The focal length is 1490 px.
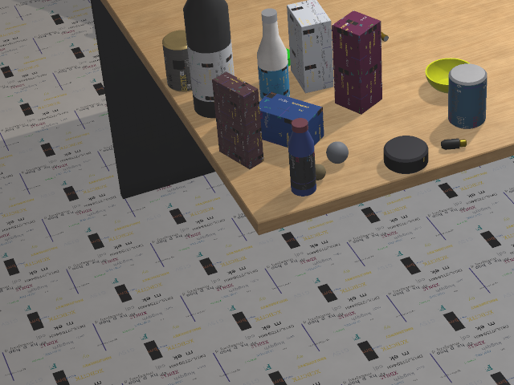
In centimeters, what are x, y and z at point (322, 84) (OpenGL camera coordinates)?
(13.4, 22.2, -305.3)

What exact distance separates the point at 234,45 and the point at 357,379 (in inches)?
30.98

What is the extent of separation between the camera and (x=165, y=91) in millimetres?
3110

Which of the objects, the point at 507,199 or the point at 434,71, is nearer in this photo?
the point at 434,71

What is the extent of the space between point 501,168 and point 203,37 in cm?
124.9

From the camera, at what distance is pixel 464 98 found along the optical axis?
286.8 centimetres

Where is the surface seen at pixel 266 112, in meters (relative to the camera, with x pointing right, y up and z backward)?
(0.018, 0.155, -2.885)

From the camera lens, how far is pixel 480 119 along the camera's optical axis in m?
2.908

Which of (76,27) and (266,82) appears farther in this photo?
(76,27)

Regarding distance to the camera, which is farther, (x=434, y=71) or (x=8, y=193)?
(x=8, y=193)

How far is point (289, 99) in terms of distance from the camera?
291.6 cm

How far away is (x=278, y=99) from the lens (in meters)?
2.919

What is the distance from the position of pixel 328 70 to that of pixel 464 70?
300mm

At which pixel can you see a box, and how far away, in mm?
(283,115), 2874 mm

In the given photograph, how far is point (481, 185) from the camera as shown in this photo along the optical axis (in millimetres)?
3815

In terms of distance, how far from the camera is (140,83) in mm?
3688

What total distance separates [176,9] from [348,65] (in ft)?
1.920

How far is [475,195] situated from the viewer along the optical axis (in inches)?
149.01
